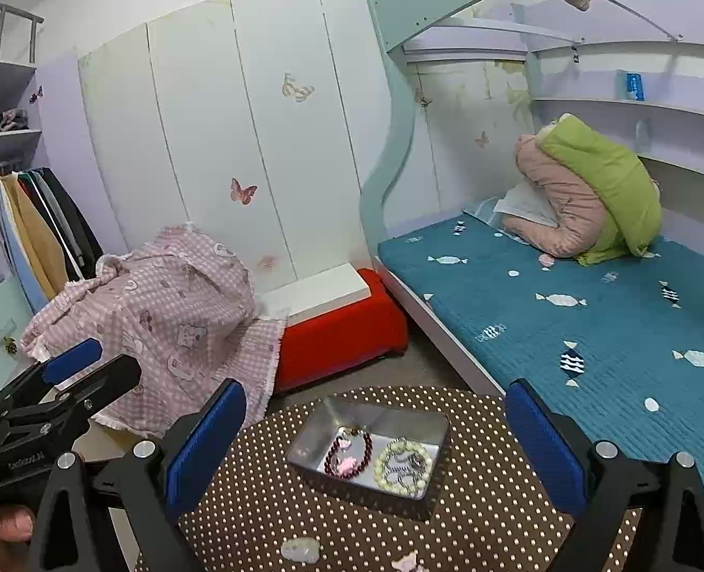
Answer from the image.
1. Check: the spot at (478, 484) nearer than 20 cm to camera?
no
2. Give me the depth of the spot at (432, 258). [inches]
about 51.9 in
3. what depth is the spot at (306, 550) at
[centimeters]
about 23.9 cm
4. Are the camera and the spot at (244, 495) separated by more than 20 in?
no
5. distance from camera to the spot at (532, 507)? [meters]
about 0.221 m
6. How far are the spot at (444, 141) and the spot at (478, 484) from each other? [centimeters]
about 154.5 cm
